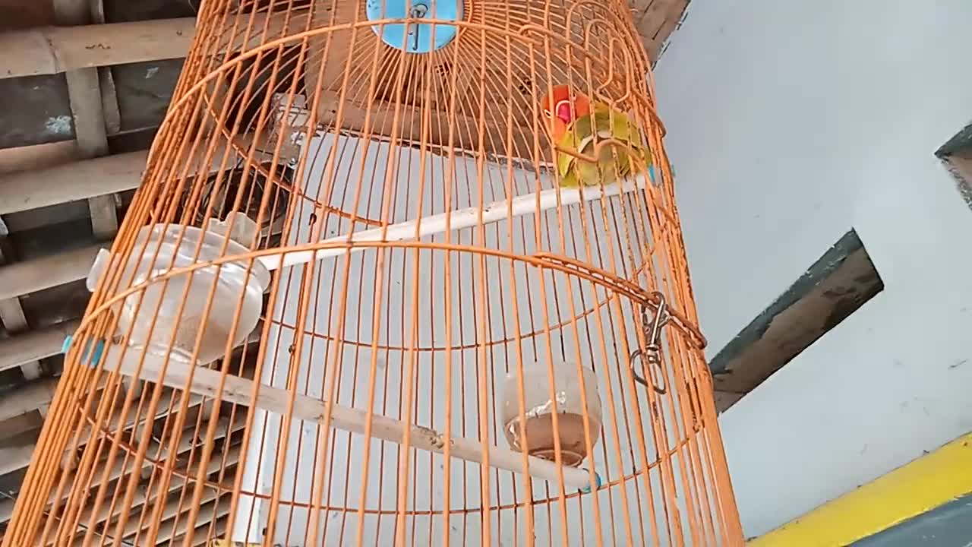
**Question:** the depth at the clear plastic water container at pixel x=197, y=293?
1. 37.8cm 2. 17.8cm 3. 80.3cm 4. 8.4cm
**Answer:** 3.

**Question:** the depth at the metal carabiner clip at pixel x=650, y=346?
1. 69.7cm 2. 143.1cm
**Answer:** 1.

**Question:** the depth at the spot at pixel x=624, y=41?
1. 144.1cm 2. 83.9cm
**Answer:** 2.

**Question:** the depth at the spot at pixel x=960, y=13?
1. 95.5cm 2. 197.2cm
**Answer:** 1.

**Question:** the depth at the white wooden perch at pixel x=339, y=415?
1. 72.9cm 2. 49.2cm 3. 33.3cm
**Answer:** 1.

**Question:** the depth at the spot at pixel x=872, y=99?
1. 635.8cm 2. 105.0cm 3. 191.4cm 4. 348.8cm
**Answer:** 2.

